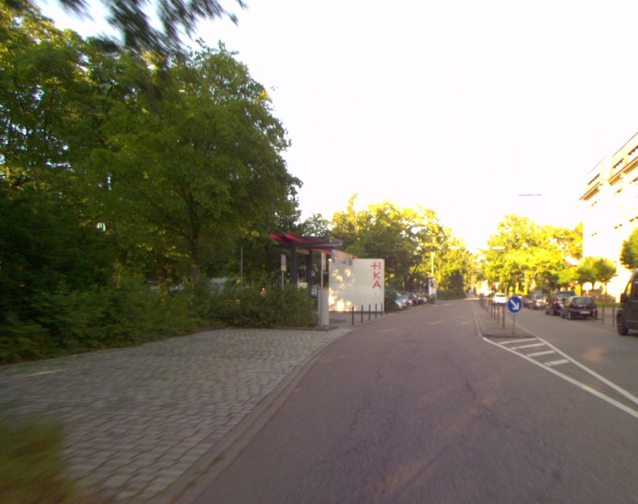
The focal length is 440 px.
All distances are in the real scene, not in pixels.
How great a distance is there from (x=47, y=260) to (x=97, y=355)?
2.57 meters

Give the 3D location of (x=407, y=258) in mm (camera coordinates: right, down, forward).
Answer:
(11092, 738, 53155)

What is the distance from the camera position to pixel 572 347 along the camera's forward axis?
12.0 metres

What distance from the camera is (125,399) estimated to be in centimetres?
792

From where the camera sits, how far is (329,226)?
6158 cm

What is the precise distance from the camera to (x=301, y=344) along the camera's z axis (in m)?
14.8

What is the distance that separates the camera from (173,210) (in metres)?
18.0

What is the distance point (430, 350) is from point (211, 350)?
6.35 meters

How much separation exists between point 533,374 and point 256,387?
5419 millimetres

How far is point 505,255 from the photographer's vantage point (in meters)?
61.0

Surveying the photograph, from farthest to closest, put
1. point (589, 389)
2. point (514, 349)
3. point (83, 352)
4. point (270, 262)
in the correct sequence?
1. point (270, 262)
2. point (83, 352)
3. point (514, 349)
4. point (589, 389)

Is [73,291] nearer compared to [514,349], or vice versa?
[514,349]

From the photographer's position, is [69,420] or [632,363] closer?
[69,420]

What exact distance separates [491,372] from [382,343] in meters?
6.11

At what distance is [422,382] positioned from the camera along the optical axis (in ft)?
27.3

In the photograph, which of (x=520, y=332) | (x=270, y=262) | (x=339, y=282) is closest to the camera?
(x=520, y=332)

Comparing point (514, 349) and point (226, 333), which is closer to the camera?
point (514, 349)

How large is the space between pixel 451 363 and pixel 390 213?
3495 cm

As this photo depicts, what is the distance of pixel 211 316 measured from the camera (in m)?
19.0

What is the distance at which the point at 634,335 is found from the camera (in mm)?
12544

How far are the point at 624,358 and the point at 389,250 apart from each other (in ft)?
116

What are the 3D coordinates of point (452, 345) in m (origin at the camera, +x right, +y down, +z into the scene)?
(4.40, 3.04, 13.67)

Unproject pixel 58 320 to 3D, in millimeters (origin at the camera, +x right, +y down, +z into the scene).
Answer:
(-5910, 1731, 12427)
